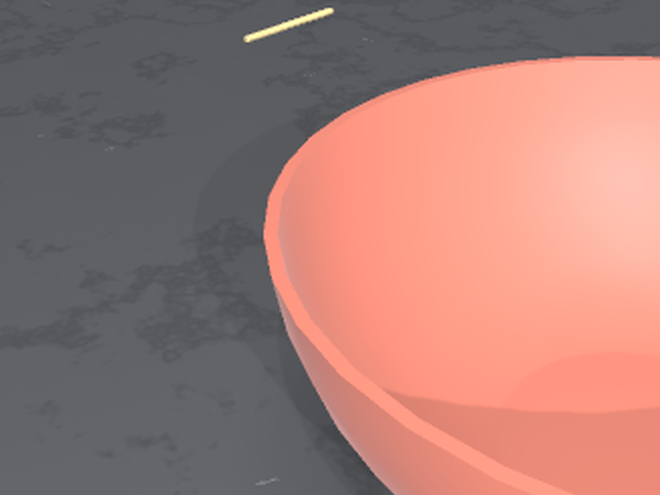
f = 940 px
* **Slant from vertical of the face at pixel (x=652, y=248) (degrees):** 42°
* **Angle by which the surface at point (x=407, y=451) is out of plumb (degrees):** 11°
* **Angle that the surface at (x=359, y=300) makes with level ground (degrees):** 58°
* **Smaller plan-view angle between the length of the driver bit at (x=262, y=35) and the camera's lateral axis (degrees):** 45°
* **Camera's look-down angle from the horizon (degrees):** 32°
